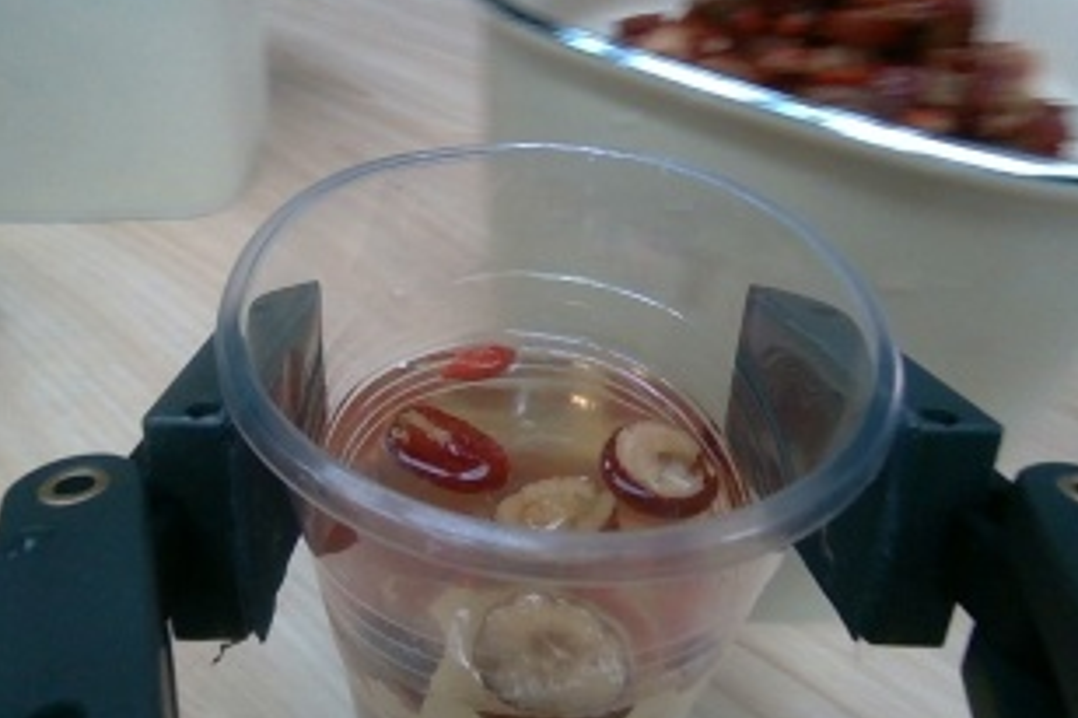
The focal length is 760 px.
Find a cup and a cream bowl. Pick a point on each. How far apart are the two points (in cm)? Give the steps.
Cup: pixel (512, 239), depth ≈ 12.1 cm
Cream bowl: pixel (1002, 243), depth ≈ 10.6 cm
Difference in the image plane ≈ 6.8 cm
Depth difference = 12.1 - 10.6 = 1.5 cm
Distance = √(difference in the image plane² + depth difference²) = √(6.8² + 1.5²) = 7.0 cm
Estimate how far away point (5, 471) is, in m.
0.210
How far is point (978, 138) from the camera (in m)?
0.136
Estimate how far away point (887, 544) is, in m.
0.073
